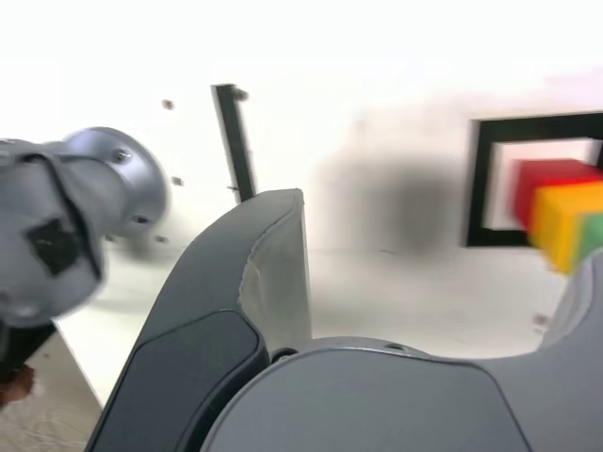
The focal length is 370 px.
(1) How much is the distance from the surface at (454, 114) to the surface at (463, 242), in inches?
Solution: 4.2
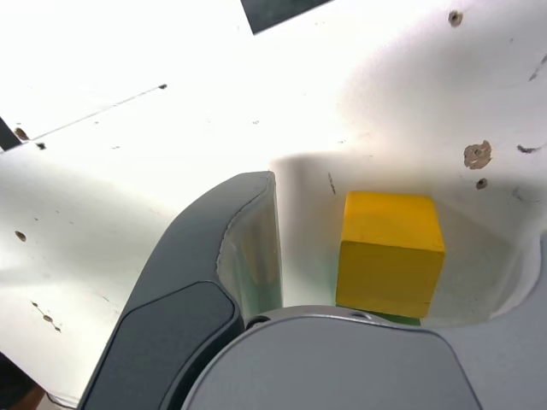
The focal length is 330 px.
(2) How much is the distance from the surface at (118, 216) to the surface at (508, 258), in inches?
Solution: 9.0
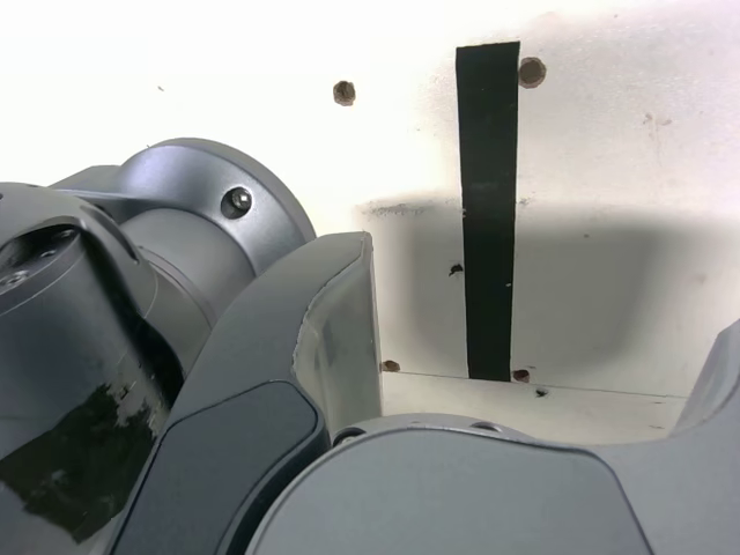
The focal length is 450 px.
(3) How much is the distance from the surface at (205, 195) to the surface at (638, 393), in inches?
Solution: 8.3
